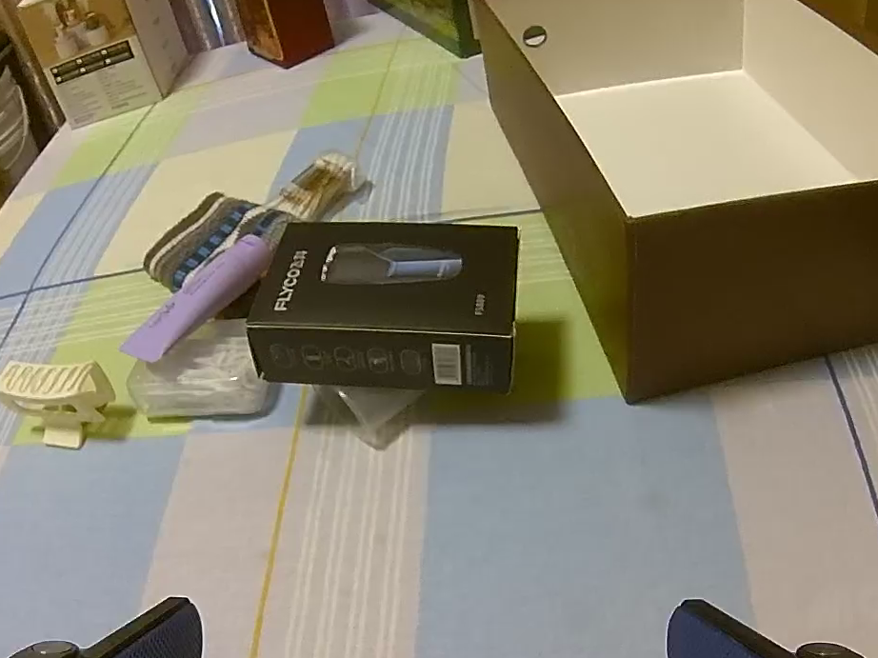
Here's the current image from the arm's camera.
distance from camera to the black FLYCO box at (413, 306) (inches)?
Estimated at 12.9 inches.

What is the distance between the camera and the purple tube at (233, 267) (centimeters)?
The depth is 42.3 centimeters.

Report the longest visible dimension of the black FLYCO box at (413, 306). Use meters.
Probably 0.125 meters.

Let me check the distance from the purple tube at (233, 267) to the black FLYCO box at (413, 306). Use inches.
Roughly 6.2 inches.

